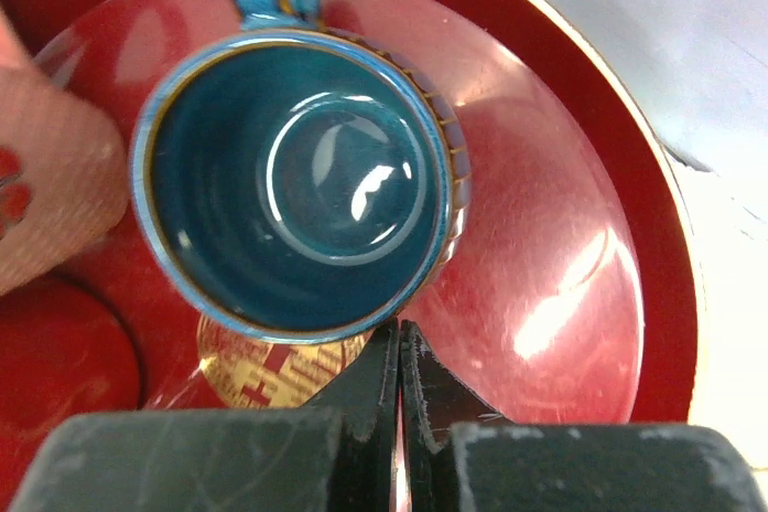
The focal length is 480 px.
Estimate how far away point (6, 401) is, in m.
0.140
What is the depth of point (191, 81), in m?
0.115
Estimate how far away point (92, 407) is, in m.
0.167
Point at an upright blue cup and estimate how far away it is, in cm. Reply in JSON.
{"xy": [298, 183], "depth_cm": 15.1}
